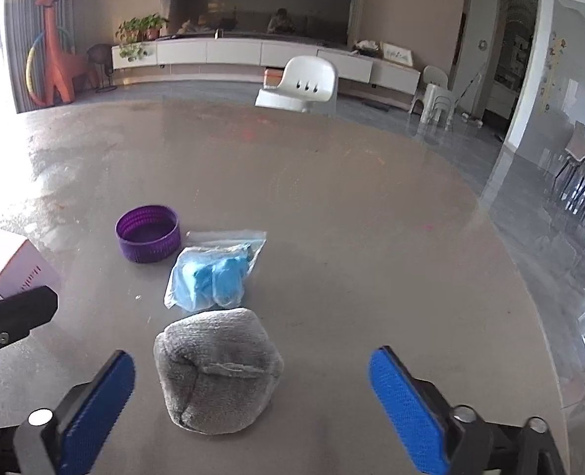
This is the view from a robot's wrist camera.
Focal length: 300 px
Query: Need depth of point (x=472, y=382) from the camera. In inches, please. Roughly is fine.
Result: About 6 inches.
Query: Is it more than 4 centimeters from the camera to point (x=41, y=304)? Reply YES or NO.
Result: YES
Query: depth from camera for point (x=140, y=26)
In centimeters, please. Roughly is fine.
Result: I'd say 188 centimeters.
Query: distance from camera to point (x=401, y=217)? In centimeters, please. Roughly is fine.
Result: That's 29 centimeters.
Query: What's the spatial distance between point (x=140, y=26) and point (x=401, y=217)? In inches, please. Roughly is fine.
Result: 109 inches
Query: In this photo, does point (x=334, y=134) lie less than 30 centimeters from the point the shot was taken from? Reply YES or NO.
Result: NO
